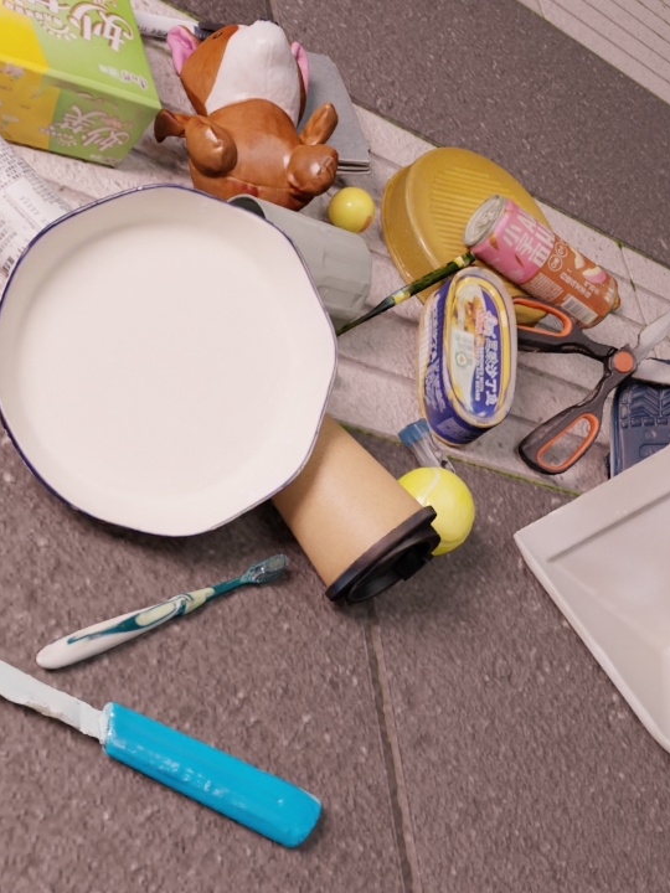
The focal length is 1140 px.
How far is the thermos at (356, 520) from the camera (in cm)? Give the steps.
Opposite edges: (297, 475), (409, 578)
Actual span across the line of sight ~ 10.2 cm
Apparent span = sqrt((409 - 297)**2 + (578 - 475)**2) = 152 px
Distance = focal length * actual span / apparent span = 1140 * 10.2 / 152 = 76.5 cm
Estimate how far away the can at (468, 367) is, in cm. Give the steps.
Opposite edges: (468, 266), (467, 443)
Actual span across the line of sight ~ 14.9 cm
Apparent span = sqrt((468 - 467)**2 + (443 - 266)**2) = 177 px
Distance = focal length * actual span / apparent span = 1140 * 14.9 / 177 = 96.0 cm
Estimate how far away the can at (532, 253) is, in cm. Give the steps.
Opposite edges: (474, 212), (608, 313)
Actual span across the line of sight ~ 15.4 cm
Apparent span = sqrt((608 - 474)**2 + (313 - 212)**2) = 168 px
Distance = focal length * actual span / apparent span = 1140 * 15.4 / 168 = 104.5 cm
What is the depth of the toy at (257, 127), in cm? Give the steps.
Opposite edges: (272, 21), (272, 203)
Actual span across the line of sight ~ 14.2 cm
Apparent span = 203 - 21 = 182 px
Distance = focal length * actual span / apparent span = 1140 * 14.2 / 182 = 88.9 cm
